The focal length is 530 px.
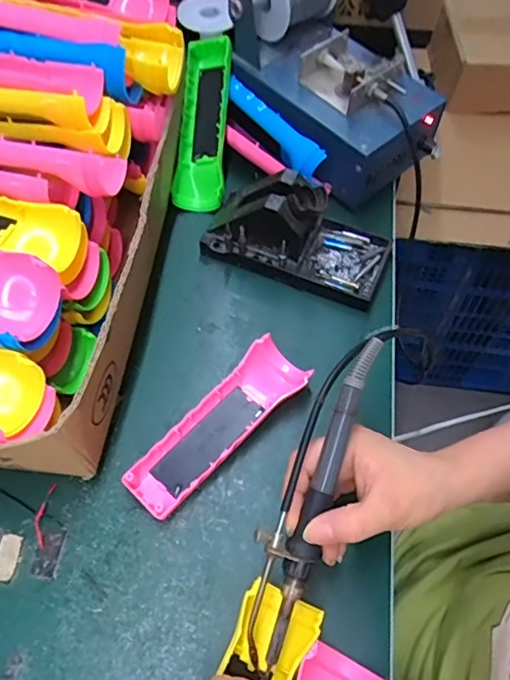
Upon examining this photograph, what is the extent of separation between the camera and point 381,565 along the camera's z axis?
35.5 cm

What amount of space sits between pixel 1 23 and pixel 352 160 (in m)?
0.293

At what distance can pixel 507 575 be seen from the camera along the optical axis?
36.2cm

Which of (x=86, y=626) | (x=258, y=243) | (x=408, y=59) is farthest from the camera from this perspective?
(x=408, y=59)

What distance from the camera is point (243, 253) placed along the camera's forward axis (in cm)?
48.0

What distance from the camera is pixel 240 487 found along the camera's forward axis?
38.2 cm

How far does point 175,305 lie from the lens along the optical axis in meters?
0.463

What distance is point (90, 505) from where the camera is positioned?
0.375 meters

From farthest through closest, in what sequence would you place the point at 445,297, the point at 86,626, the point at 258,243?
1. the point at 445,297
2. the point at 258,243
3. the point at 86,626

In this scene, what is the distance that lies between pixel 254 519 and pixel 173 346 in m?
0.158

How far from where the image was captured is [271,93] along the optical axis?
50.3 centimetres

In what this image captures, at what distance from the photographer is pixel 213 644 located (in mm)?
329

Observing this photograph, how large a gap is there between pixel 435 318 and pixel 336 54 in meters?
0.635

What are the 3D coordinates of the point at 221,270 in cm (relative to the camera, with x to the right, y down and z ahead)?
(-3.0, -6.2, 48.7)

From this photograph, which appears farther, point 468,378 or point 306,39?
point 468,378

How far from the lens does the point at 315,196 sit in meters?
0.443

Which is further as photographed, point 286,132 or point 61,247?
point 286,132

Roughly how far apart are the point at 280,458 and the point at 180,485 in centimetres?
7.6

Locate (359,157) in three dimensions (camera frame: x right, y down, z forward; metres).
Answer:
(0.091, -0.157, 0.470)

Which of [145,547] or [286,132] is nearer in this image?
[145,547]

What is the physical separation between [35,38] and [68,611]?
40.4cm

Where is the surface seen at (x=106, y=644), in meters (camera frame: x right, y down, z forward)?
(-0.095, 0.195, 0.330)

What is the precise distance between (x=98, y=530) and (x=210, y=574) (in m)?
0.085
